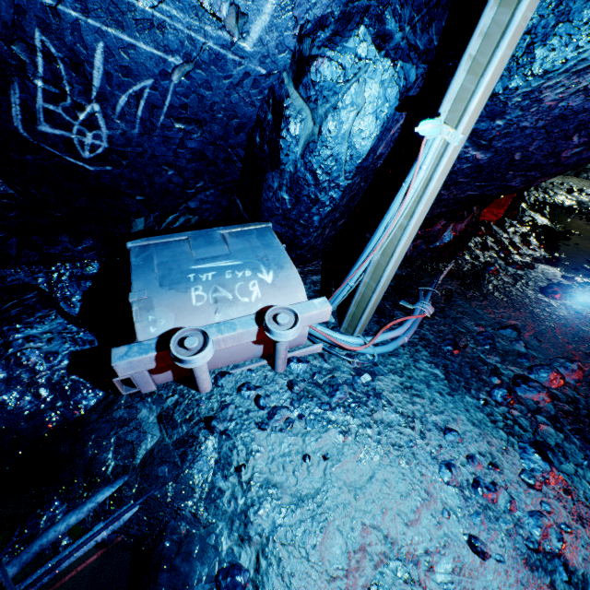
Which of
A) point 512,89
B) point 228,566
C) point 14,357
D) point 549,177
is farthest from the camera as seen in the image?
point 549,177

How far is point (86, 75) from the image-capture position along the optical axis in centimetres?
182

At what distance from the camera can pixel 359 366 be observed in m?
2.79

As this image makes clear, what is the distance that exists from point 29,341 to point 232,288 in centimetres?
154

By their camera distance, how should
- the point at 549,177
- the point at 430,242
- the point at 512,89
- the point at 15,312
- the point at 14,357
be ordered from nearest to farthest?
the point at 512,89 < the point at 14,357 < the point at 15,312 < the point at 549,177 < the point at 430,242

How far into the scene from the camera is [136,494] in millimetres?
1812

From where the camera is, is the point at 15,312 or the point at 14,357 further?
the point at 15,312

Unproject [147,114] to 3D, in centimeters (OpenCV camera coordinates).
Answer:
(-107, -132, 215)

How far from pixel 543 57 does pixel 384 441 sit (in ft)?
8.53

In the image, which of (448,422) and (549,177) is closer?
(448,422)

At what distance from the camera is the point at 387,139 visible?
2406mm

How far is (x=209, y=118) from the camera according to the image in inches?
90.7

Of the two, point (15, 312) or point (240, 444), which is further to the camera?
point (15, 312)

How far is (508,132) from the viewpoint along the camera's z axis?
223 cm

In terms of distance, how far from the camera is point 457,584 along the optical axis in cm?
167

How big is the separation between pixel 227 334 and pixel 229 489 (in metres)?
1.00

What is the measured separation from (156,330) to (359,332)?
73.3 inches

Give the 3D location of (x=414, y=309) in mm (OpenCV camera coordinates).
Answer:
(1480, 177, 3658)

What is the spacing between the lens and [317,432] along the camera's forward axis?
223 cm

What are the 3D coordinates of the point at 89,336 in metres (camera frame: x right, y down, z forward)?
(-1.69, 0.34, 2.44)

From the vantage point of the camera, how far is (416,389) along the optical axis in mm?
2662

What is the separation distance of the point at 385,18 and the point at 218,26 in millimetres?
1021

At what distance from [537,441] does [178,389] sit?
9.67 feet
